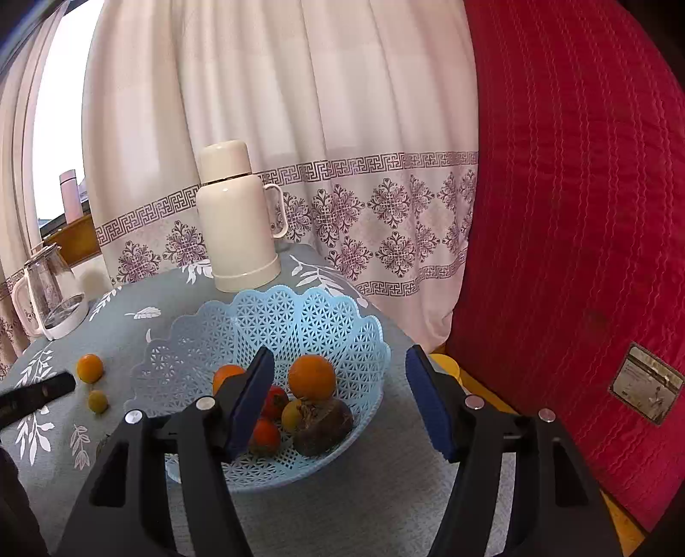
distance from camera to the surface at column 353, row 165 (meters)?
About 0.703 meters.
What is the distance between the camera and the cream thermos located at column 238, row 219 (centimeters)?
Somewhere near 38.0 centimeters.
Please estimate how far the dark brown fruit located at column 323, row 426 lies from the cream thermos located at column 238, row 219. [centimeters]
Looks like 34.1 centimeters.
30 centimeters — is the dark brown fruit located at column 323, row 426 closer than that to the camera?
Yep.
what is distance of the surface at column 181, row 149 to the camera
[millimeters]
The camera is 484 millimeters from the surface at column 181, row 149.
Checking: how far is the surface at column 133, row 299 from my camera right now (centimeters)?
About 42.0 centimeters from the camera.
